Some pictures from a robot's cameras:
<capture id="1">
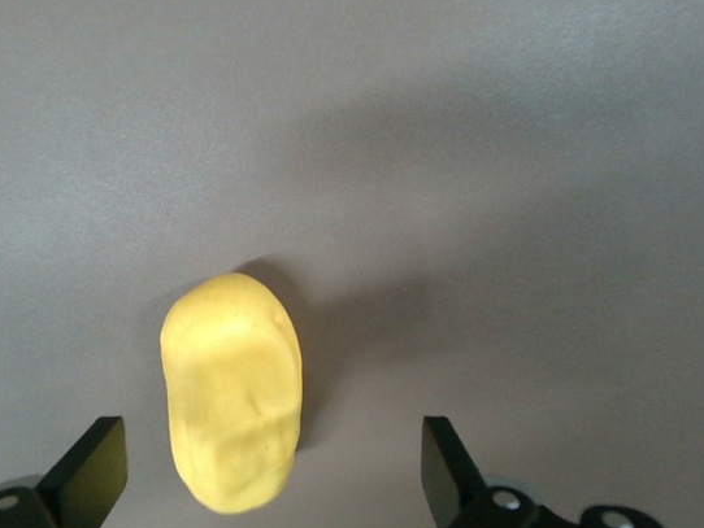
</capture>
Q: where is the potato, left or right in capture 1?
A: left
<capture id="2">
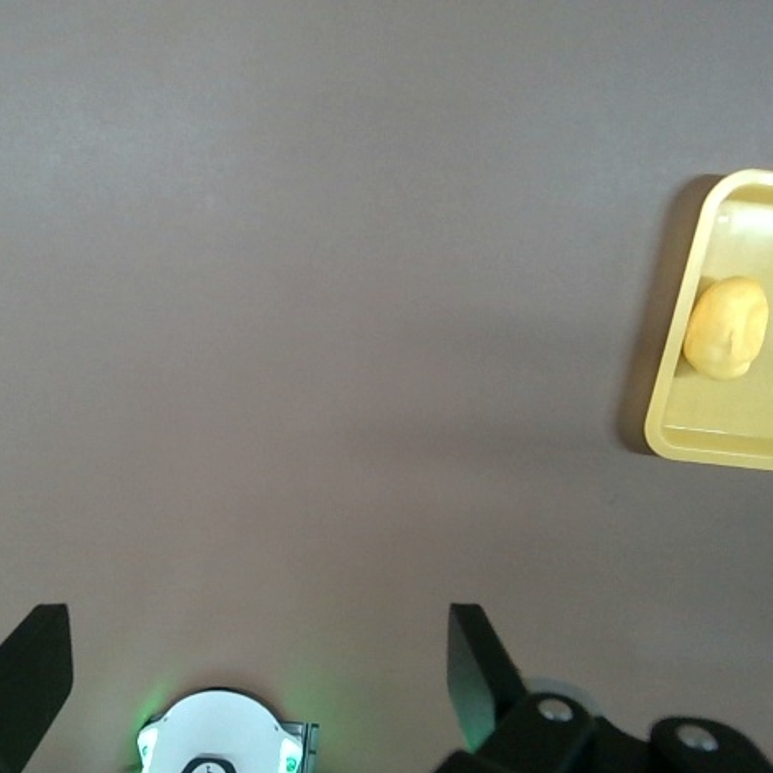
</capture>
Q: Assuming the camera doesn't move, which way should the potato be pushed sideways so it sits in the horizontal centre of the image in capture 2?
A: left
